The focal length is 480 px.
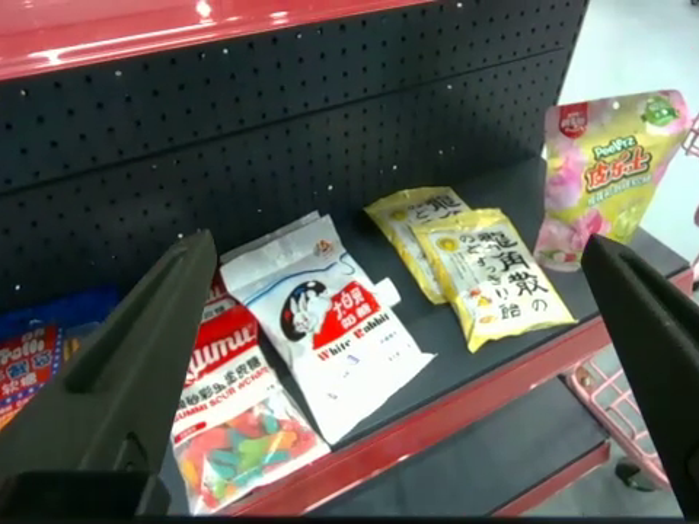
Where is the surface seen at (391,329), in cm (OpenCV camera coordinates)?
(4.4, 7.0, 49.4)

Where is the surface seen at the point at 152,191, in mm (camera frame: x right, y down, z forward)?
(-209, -75, 517)

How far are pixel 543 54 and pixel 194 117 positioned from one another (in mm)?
468

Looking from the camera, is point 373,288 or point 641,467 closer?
point 373,288

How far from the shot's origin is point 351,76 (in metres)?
0.539

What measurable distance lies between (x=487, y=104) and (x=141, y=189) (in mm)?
453

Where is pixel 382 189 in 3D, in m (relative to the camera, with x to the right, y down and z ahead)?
(0.046, -0.100, 0.663)

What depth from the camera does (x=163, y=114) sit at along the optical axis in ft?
1.558

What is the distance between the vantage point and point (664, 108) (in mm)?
510

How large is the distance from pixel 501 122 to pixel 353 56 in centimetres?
27.1

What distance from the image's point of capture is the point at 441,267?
559mm

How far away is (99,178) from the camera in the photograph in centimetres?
48.5

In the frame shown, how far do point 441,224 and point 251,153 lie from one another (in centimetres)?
25.1

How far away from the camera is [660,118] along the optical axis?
0.509 meters

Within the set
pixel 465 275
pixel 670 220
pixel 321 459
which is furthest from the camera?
pixel 670 220

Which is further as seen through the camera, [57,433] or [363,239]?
[363,239]

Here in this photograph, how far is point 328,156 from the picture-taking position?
0.591m

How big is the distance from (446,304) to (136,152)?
0.367m

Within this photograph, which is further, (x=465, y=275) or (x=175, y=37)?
(x=465, y=275)

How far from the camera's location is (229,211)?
574 mm

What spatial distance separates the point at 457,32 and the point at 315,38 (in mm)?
183

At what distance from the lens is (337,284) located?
0.514m

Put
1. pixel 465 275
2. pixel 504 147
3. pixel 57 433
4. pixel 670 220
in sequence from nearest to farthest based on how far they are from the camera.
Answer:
1. pixel 57 433
2. pixel 465 275
3. pixel 504 147
4. pixel 670 220
